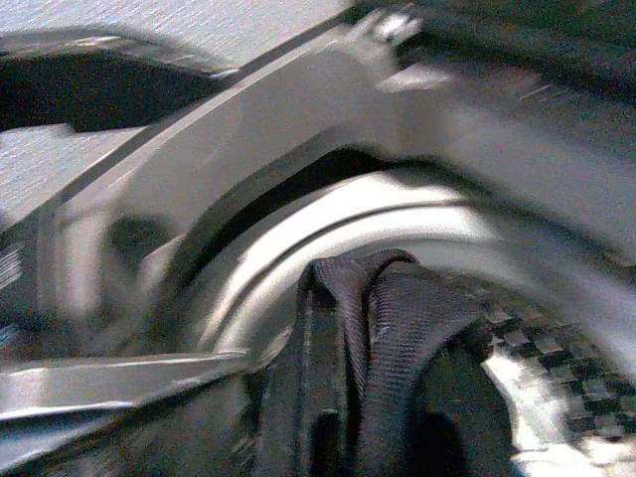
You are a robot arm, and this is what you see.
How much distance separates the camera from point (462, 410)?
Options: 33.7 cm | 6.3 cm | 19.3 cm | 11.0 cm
6.3 cm
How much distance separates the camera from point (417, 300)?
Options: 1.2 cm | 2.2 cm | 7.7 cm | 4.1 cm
7.7 cm
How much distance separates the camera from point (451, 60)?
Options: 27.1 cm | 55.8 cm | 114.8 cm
27.1 cm
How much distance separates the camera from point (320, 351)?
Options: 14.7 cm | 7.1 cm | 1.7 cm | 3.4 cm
7.1 cm
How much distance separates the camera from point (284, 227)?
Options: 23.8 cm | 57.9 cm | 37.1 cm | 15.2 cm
37.1 cm
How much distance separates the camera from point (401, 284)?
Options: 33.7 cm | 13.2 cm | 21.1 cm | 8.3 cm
8.3 cm
